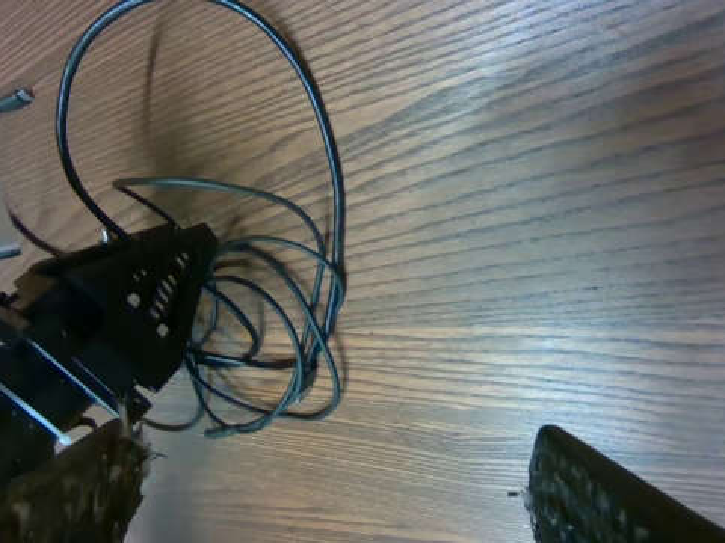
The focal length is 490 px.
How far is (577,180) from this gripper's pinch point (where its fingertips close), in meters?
0.164

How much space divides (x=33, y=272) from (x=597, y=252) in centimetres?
27.5

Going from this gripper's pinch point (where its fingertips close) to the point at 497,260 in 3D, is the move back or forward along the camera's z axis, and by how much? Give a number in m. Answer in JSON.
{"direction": "forward", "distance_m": 0.144}

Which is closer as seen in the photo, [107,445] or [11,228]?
[107,445]

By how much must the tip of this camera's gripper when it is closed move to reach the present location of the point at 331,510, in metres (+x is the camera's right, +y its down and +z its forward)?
(-0.021, 0.155, 0.292)

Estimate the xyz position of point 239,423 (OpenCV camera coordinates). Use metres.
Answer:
(-0.100, 0.123, 0.393)

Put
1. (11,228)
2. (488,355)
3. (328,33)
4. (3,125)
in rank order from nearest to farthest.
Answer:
(11,228) → (328,33) → (488,355) → (3,125)

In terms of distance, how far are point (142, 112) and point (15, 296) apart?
134 mm

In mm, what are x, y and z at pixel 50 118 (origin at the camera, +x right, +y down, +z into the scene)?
(-222, -109, 338)

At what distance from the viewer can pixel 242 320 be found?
0.335 metres

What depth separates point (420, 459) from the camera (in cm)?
31.8

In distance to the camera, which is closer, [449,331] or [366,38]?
[366,38]

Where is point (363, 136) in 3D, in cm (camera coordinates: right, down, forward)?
(0.0, -6.7, 24.1)

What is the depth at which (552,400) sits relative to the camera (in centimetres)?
25.8

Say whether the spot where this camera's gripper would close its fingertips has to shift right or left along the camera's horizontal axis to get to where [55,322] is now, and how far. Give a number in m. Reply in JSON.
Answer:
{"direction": "left", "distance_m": 0.125}

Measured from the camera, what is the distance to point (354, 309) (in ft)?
0.953

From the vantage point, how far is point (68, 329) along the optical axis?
20.4 centimetres

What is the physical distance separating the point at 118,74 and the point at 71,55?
2.7cm

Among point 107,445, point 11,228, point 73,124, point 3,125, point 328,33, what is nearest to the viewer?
point 107,445

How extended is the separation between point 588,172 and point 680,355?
9.2 centimetres

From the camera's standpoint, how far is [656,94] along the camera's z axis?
0.184 metres

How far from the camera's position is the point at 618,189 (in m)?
0.203

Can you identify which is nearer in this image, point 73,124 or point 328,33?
point 328,33

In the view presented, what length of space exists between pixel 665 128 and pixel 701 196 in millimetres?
30

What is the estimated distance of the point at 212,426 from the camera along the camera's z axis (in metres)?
0.412

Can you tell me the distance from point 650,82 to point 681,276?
0.080 meters

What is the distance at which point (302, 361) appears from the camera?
0.319 meters
